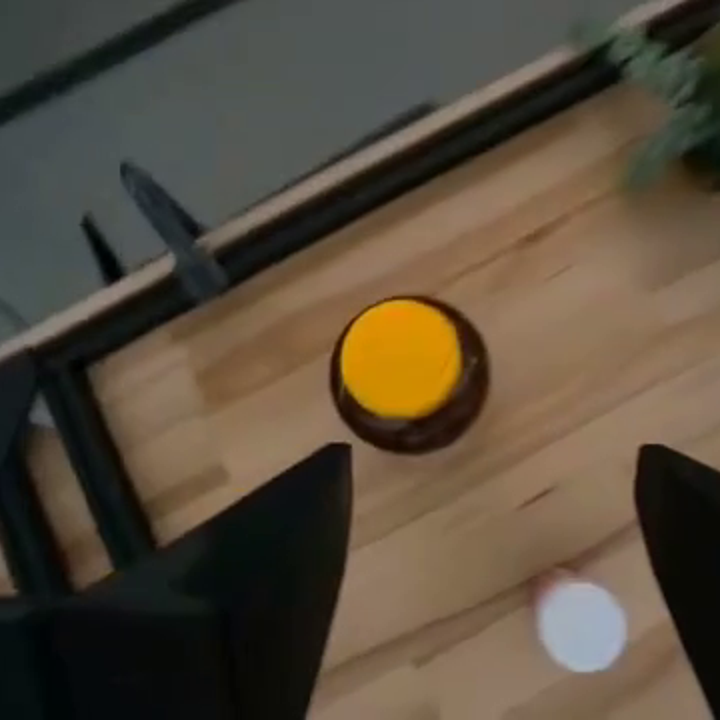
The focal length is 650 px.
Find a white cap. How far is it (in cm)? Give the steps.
Position in the image: (581, 611)
Opposite edges: (560, 582), (604, 669)
Apparent size = √((604 - 560)² + (669 - 582)²) = 97 px
Real size ≈ 4.0 cm
Distance = focal length · real size / apparent size = 650 · 4.0 / 97 = 26.8 cm
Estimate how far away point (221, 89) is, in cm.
135.0
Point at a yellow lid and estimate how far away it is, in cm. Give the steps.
Position in the image: (403, 351)
Opposite edges: (340, 350), (460, 367)
Apparent size = √((460 - 340)² + (367 - 350)²) = 121 px
Real size ≈ 4.8 cm
Distance = focal length · real size / apparent size = 650 · 4.8 / 121 = 25.8 cm
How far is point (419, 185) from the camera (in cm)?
40.5
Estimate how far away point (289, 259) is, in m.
0.403
